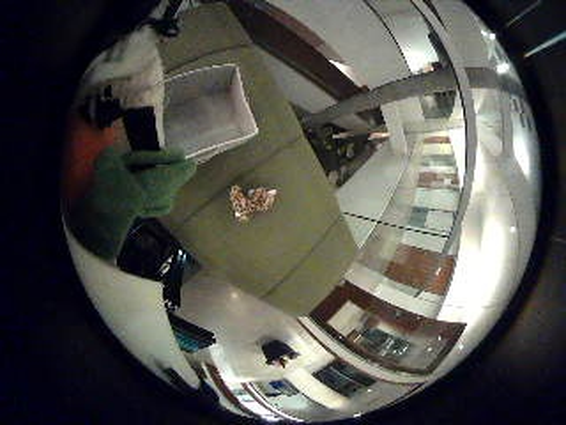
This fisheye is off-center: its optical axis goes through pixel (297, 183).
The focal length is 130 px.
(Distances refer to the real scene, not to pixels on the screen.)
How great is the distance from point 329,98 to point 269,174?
5.322 m

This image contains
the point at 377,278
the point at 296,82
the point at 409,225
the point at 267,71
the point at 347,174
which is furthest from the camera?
the point at 347,174

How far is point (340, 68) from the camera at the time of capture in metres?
4.345

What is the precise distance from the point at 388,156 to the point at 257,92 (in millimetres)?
5442

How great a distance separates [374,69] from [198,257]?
495.1cm

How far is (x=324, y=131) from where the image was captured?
564.0cm

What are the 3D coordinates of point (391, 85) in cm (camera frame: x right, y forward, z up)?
(281.6, 281.9, 278.8)

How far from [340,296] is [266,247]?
176.2 cm

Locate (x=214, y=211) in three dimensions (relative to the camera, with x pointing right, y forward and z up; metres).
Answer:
(-0.321, 0.451, -0.126)

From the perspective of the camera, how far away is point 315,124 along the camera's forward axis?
5.594m

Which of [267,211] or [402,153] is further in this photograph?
[402,153]

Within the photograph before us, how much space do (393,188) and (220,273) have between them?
3.760 m

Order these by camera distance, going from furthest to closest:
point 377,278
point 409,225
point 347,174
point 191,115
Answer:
point 347,174 > point 409,225 > point 377,278 > point 191,115

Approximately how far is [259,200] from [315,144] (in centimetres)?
518.6

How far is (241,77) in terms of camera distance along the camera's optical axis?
46.8 cm

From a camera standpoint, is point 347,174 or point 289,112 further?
point 347,174

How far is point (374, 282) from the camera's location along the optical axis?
1.511 metres

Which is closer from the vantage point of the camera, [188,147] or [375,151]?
[188,147]

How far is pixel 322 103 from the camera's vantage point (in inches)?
192.55

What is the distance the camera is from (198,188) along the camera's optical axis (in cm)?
41.7

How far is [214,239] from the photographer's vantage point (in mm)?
448

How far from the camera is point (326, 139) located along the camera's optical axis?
5.696 meters

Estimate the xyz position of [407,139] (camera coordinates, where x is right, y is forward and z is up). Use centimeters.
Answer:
(506.5, 476.1, 184.8)
